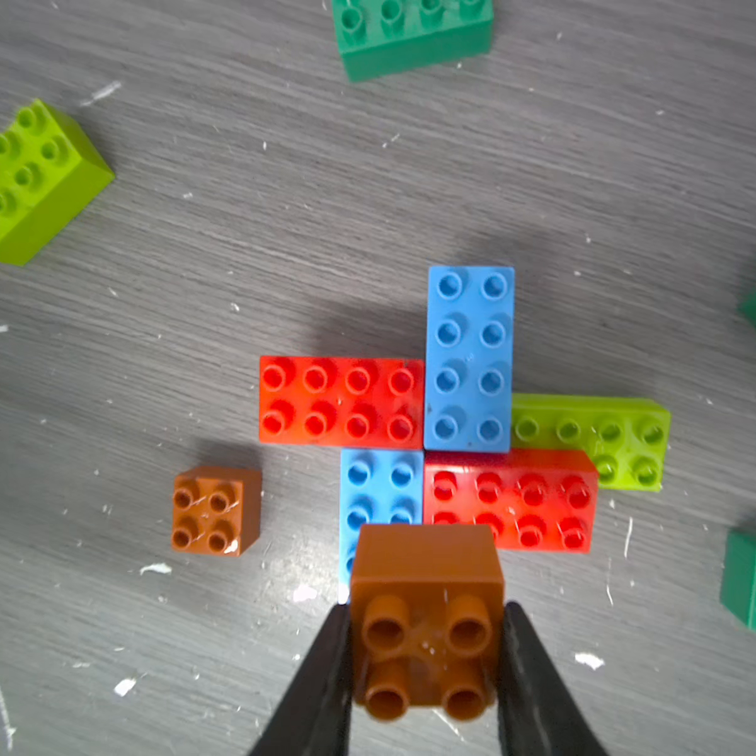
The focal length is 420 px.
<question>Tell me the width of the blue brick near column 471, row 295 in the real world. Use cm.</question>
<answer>3.1 cm</answer>
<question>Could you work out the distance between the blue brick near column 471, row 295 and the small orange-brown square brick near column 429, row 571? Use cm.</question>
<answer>9.7 cm</answer>
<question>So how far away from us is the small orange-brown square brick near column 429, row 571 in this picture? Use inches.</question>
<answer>3.4 in</answer>
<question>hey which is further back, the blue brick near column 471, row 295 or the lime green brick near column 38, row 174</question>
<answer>the lime green brick</answer>
